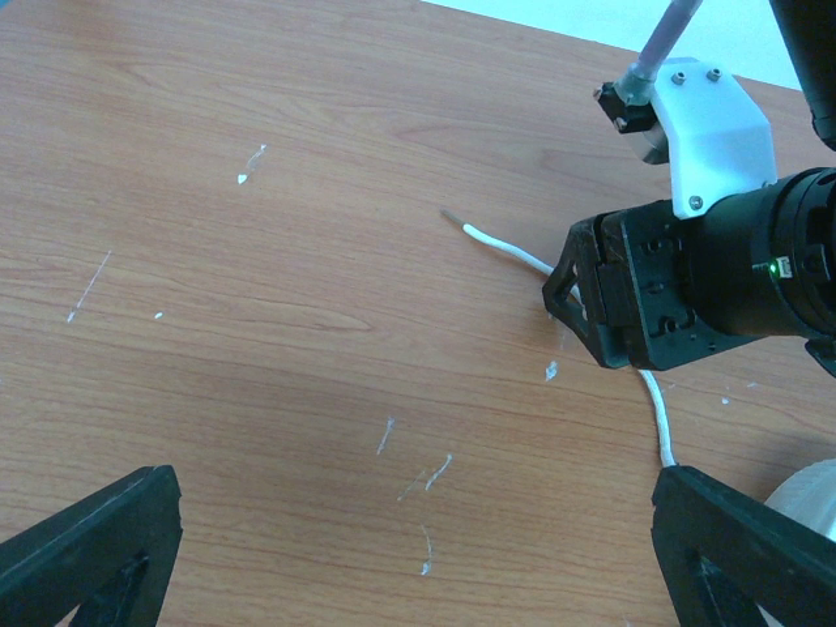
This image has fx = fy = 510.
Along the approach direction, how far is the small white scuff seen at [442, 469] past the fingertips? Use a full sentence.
Along where the gripper points, the separation between its tips and the small white scuff seen at [442, 469] is 0.112 meters.
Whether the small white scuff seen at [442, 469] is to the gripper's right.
yes
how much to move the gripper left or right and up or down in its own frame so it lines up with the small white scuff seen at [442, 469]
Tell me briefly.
It's 0.012 meters right and 0.091 meters down.
